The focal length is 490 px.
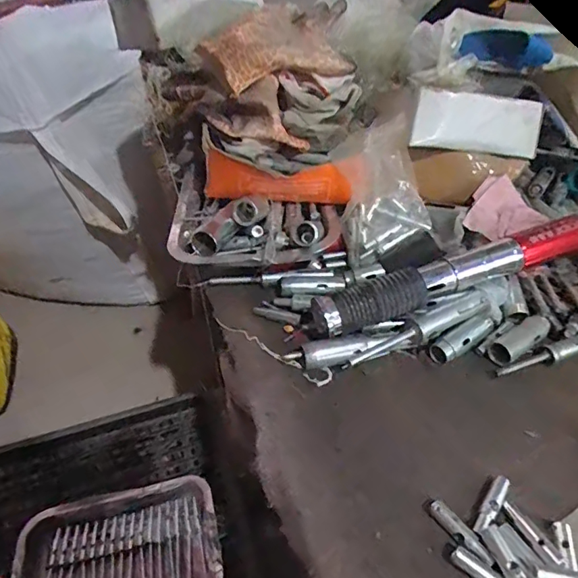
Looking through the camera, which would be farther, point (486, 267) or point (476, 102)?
point (476, 102)

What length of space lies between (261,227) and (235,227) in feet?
0.10

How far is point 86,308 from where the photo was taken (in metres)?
1.41

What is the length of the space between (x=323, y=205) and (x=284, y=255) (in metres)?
0.09

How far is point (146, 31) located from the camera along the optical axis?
0.65 metres

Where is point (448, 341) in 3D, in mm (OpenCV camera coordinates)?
(150, 50, 460)

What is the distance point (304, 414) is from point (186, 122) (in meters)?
0.37

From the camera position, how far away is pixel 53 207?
1004 millimetres

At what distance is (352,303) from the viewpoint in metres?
0.45

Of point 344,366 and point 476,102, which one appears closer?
point 344,366

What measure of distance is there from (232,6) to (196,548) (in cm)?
67.6

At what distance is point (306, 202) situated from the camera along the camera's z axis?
54.7cm

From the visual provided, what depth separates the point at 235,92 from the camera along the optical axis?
1.661ft

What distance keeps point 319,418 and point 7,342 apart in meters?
0.94

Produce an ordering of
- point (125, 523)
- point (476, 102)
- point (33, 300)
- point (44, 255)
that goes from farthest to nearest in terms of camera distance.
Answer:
point (33, 300) > point (44, 255) > point (125, 523) > point (476, 102)

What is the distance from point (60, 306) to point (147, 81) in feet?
3.43

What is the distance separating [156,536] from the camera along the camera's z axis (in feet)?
2.17

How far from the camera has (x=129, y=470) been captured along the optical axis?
30.57 inches

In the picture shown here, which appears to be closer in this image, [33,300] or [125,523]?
[125,523]

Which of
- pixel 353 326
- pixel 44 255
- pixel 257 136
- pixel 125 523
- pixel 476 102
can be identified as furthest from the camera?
pixel 44 255

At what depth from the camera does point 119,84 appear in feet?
2.92

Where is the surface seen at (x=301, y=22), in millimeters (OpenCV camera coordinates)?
(15, -327, 595)

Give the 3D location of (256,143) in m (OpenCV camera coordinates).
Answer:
(-0.033, -0.151, 0.505)
